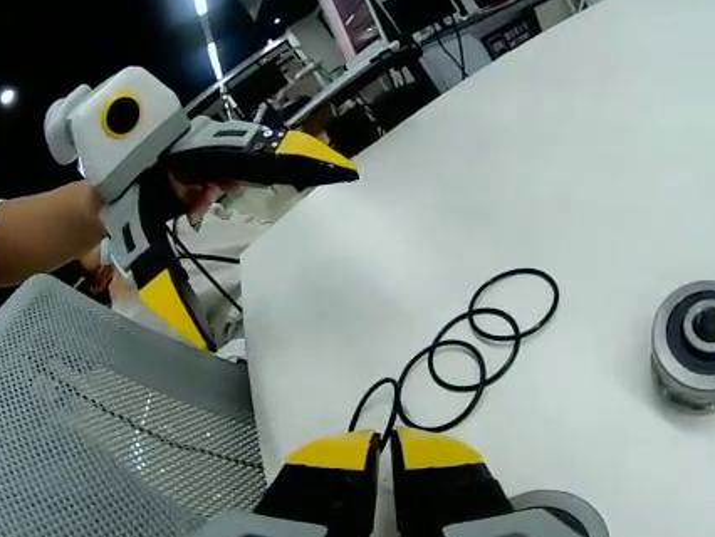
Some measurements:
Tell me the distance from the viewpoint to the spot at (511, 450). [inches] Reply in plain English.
It's 4.0 inches away.
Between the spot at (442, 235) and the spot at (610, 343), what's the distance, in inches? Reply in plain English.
approx 5.4 inches
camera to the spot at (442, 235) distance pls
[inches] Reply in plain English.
I'd estimate 9.0 inches.
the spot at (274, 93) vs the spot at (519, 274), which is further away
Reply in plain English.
The spot at (274, 93) sits farther back.
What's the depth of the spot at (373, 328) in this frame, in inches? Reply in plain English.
Around 7.9 inches.
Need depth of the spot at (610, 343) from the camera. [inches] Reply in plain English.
The spot at (610, 343) sits about 4.1 inches away.
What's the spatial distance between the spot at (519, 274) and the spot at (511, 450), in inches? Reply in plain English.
Best guess: 3.5 inches.
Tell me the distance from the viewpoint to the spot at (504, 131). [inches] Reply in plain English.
Somewhere near 11.4 inches.
